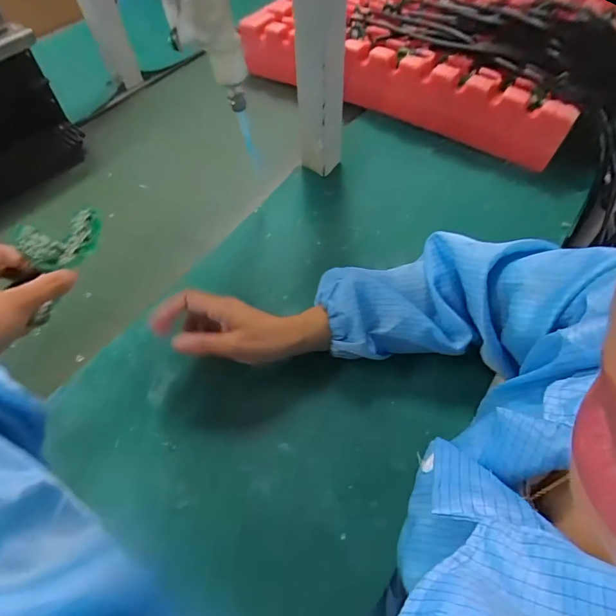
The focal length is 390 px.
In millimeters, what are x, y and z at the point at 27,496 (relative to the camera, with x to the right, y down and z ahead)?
(-141, 95, 198)

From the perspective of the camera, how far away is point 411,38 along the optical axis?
2.038ft

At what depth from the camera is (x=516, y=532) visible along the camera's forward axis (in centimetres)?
17.3

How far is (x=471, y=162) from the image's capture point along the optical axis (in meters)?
0.56

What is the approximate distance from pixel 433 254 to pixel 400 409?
0.491 feet

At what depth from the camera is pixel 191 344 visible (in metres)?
0.35

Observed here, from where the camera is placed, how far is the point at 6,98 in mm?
538

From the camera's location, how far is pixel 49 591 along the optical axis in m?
0.17

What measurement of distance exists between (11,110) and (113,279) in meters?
0.28

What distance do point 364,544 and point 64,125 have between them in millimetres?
694

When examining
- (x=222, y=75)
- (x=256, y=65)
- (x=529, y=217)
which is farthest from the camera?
(x=256, y=65)

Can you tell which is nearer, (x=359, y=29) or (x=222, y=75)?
(x=222, y=75)

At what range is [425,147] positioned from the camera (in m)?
0.58

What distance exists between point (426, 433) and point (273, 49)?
2.259 feet

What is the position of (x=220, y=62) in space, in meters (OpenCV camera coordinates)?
(-0.083, -0.234, 0.375)

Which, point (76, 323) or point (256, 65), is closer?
point (76, 323)

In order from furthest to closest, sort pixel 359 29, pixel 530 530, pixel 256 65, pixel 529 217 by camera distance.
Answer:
pixel 256 65, pixel 359 29, pixel 529 217, pixel 530 530

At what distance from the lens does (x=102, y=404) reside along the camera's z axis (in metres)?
0.38

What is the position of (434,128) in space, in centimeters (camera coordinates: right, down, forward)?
(19.3, -27.3, 59.8)

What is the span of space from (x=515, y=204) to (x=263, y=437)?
0.44 metres

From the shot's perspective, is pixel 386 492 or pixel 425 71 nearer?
pixel 386 492

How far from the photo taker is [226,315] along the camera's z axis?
35.1 centimetres

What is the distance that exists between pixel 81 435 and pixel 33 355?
0.943ft
